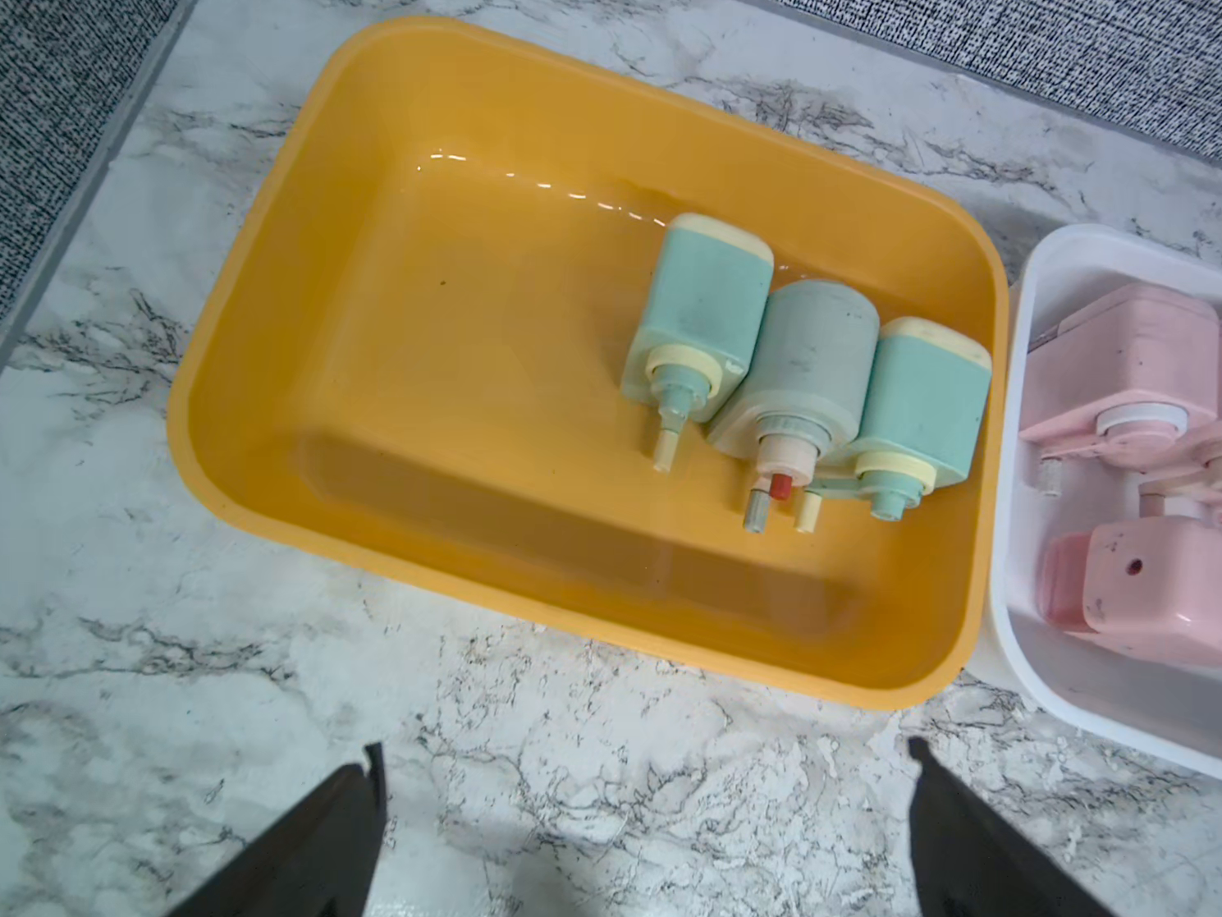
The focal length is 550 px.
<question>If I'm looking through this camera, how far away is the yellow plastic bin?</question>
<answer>29.1 cm</answer>
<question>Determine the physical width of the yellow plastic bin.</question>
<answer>24.9 cm</answer>
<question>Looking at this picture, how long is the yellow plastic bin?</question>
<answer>35.1 cm</answer>
